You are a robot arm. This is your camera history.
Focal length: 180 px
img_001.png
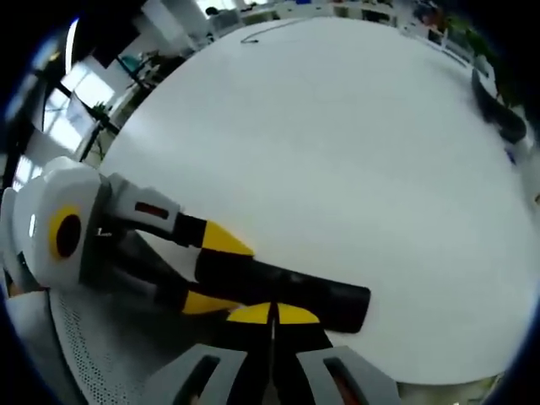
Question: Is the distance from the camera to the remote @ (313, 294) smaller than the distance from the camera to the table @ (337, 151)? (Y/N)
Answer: Y

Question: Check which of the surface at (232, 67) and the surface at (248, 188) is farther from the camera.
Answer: Checking the surface at (232, 67) against the surface at (248, 188), the farther from the camera turns out to be the surface at (232, 67).

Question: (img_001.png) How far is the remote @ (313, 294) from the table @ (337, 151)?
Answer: As the crow flies, the remote @ (313, 294) to the table @ (337, 151) is 5.5 in.

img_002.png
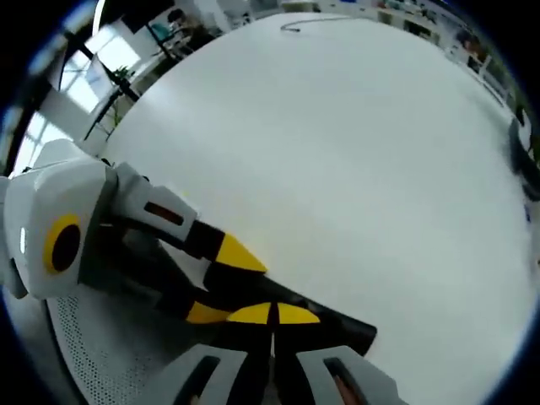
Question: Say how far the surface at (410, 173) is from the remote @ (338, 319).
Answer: The remote @ (338, 319) lies at a distance from the surface at (410, 173) of about 6.2 in.

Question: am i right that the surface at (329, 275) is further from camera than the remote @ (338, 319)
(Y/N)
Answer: Y

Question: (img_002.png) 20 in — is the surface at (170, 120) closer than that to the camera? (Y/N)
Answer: Y

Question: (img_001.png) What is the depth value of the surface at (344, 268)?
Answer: From where the picture was taken, the surface at (344, 268) is about 5.2 in away.

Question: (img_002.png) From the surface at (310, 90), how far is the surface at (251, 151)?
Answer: Going straight from the surface at (310, 90) to the surface at (251, 151) covers 5.3 in.

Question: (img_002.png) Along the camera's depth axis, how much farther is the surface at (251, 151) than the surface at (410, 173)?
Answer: Along the depth axis, the surface at (251, 151) lies beyond the surface at (410, 173) by 2.0 in.

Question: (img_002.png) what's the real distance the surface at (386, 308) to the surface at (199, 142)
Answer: The straight-line distance between the surface at (386, 308) and the surface at (199, 142) is 11.3 in.

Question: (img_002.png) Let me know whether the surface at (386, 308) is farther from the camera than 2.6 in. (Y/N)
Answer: Y

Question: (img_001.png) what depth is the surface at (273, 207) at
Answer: The scene depth at the surface at (273, 207) is 6.6 in.

